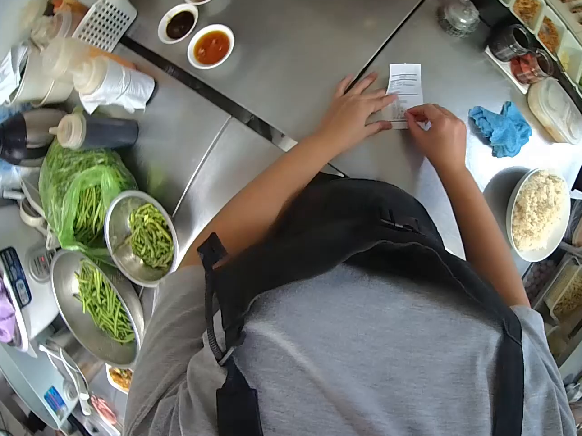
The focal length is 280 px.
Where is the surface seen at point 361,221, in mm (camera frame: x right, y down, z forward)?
(70, 4, 272)

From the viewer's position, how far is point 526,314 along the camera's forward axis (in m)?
0.228

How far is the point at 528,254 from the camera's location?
415 mm

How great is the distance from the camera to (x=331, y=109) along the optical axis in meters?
0.403

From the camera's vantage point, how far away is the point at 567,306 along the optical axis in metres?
0.721

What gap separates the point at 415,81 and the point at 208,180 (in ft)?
1.331

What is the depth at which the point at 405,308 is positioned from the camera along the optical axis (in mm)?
173

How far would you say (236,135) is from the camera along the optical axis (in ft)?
1.490

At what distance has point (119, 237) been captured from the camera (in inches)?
18.58

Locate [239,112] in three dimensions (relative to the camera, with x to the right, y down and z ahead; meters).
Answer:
(-0.094, -0.179, 0.451)

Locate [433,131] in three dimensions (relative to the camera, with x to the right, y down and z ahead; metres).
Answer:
(0.204, -0.127, 0.352)

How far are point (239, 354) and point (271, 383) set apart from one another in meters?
0.029

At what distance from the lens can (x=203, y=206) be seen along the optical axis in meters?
0.487

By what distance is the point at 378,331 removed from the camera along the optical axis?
16.6cm
